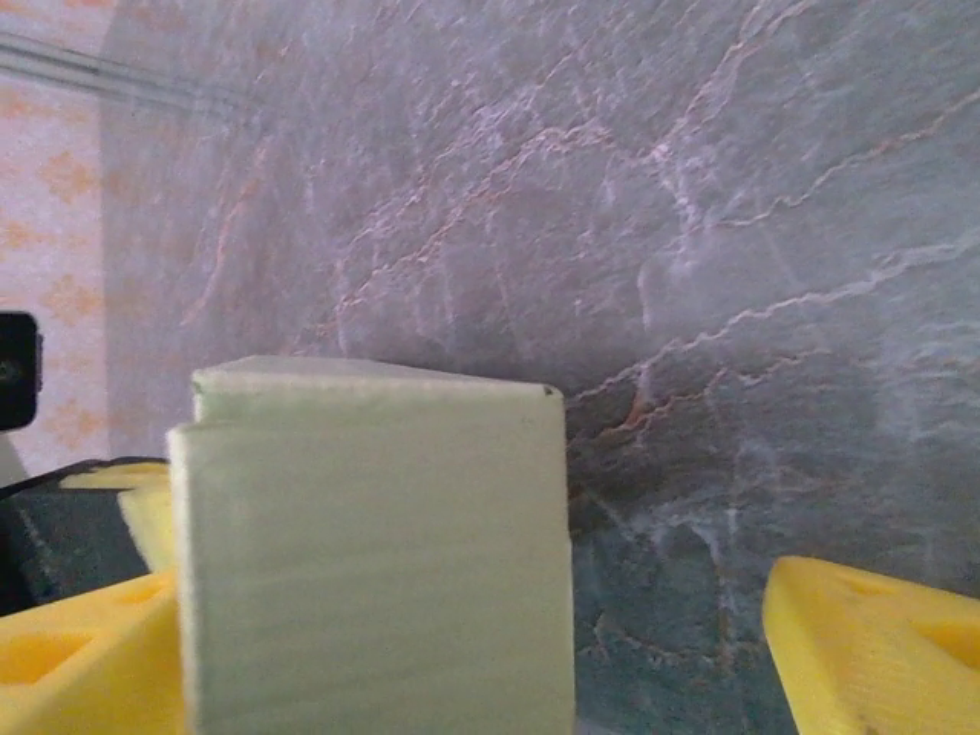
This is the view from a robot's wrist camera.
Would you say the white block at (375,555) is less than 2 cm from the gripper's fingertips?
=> no
